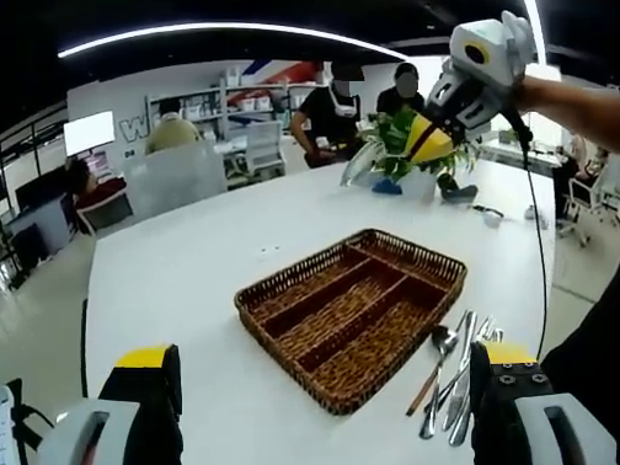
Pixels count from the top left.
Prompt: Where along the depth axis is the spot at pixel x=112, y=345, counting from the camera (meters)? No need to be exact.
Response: 0.35 meters

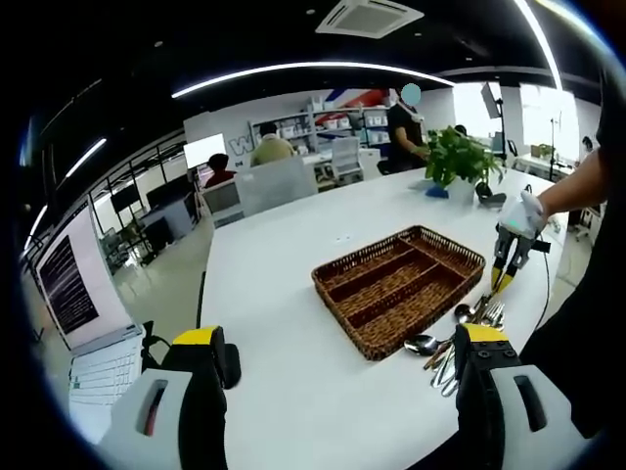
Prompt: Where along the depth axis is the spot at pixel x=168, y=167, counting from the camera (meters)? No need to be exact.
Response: 3.22 meters

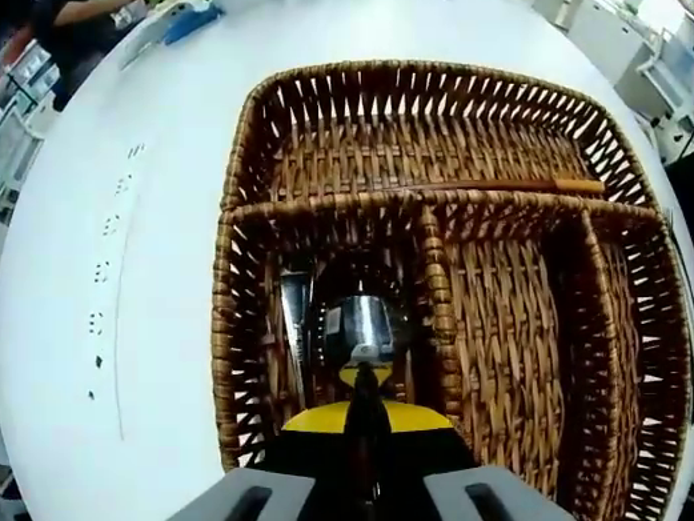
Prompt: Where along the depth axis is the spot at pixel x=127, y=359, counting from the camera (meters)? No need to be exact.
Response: 0.14 meters

